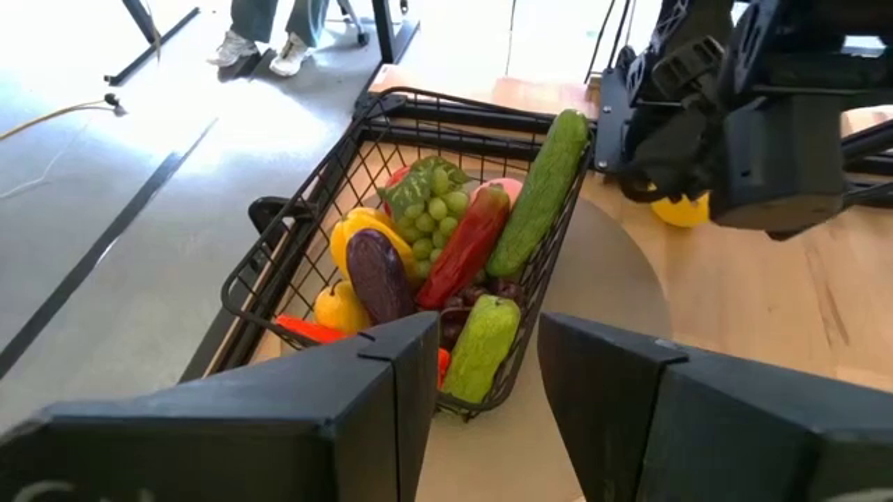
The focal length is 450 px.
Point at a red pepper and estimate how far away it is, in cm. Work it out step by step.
Position in the image: (463, 257)
Edge pixels: (450, 240), (484, 261)
Size in the image = sqrt((484 - 450)^2 + (261 - 240)^2) = 40 px
Real size ≈ 3.6 cm
Distance = focal length * real size / size in the image = 450 * 3.6 / 40 = 40.5 cm
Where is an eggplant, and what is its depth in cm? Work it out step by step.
Position in the image: (377, 271)
Edge pixels: (351, 283), (403, 266)
Size in the image = sqrt((403 - 351)^2 + (283 - 266)^2) = 55 px
Real size ≈ 4.3 cm
Distance = focal length * real size / size in the image = 450 * 4.3 / 55 = 35.2 cm
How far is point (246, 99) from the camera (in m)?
2.114
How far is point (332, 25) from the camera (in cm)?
246.2
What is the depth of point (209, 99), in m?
2.136
